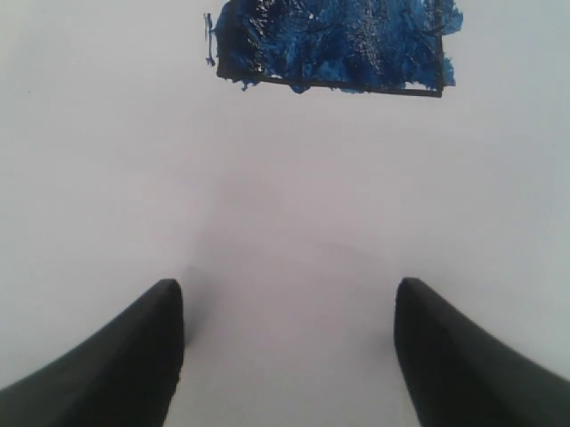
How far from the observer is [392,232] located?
139 mm

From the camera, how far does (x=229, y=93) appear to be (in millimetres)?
157

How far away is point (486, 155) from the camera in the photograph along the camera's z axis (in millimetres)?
150

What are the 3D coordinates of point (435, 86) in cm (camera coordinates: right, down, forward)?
(5.5, -3.9, 16.0)

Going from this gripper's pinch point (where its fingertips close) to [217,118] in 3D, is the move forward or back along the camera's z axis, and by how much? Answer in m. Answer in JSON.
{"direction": "forward", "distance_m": 0.034}

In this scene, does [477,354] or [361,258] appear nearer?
[477,354]

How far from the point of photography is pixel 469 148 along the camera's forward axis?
0.494 feet

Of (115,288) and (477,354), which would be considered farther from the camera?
(115,288)

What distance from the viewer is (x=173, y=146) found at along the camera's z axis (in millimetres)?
150

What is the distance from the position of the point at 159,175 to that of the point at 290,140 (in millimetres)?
45

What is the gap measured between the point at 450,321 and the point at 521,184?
7.6 cm

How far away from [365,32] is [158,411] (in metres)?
0.143

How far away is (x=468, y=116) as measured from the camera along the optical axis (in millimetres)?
156

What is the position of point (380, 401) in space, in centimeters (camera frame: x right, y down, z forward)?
(2.7, 5.7, 12.1)

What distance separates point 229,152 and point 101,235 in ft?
0.158

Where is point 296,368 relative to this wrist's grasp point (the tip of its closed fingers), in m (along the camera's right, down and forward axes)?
(0.002, 0.017, 0.004)

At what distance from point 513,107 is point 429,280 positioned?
73 mm

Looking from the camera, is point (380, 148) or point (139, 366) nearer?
point (139, 366)

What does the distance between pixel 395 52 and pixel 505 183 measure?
6.1 centimetres

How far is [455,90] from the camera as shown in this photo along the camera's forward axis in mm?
159

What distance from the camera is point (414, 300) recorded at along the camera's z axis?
0.103 meters

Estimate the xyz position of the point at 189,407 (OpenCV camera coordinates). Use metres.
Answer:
(-0.026, 0.059, 0.121)

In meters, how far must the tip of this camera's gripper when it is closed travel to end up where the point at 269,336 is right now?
0.013

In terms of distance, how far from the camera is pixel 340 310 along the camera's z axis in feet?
0.426

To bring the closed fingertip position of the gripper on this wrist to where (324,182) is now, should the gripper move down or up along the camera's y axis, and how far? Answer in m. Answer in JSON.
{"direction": "up", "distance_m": 0.036}
